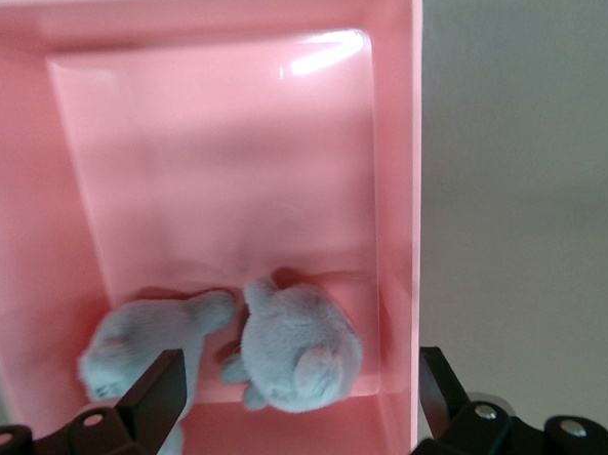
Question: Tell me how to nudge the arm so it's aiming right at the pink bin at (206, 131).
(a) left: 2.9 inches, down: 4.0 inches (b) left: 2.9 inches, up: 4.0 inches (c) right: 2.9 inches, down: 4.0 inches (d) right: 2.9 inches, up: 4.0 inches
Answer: (b) left: 2.9 inches, up: 4.0 inches

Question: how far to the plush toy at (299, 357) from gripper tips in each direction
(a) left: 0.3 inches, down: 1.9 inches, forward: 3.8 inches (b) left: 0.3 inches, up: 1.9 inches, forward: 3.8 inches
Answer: (a) left: 0.3 inches, down: 1.9 inches, forward: 3.8 inches

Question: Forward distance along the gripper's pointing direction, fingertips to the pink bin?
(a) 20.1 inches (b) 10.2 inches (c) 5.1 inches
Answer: (c) 5.1 inches

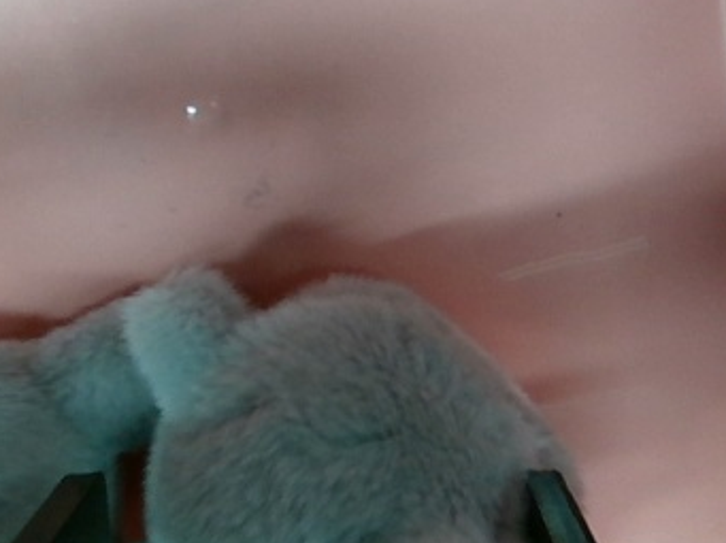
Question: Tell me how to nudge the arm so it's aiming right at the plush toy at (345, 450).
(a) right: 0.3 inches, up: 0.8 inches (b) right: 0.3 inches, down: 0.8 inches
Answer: (a) right: 0.3 inches, up: 0.8 inches

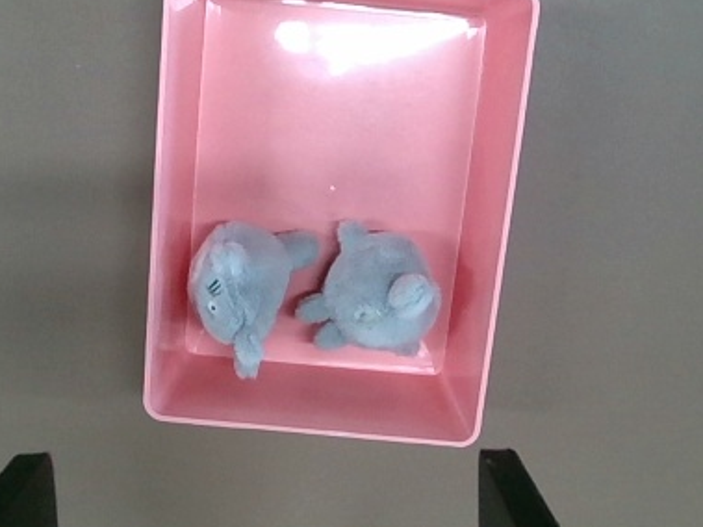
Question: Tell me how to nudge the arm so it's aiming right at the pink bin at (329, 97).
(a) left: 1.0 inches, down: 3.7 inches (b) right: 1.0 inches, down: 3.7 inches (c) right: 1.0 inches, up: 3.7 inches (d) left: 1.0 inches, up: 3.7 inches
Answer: (c) right: 1.0 inches, up: 3.7 inches

